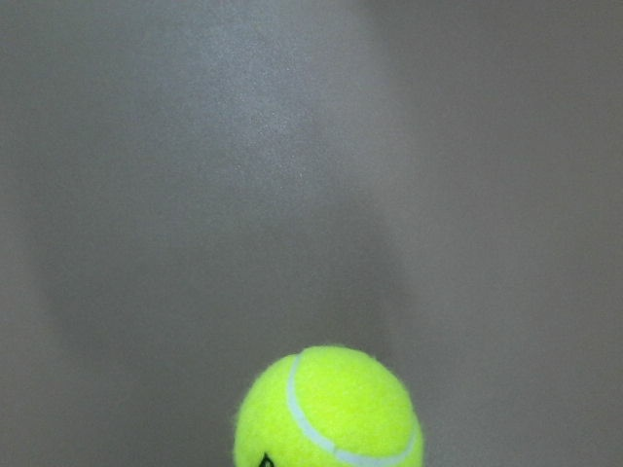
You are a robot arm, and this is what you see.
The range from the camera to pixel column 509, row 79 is 230 millimetres.
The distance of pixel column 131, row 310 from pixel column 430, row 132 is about 168 millimetres.
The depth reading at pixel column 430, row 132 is 225 millimetres.
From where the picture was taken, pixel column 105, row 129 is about 220 millimetres away.
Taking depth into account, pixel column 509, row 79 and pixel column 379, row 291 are 128 millimetres apart.
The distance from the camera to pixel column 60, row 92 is 223 millimetres.
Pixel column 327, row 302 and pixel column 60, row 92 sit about 167 millimetres from each other.
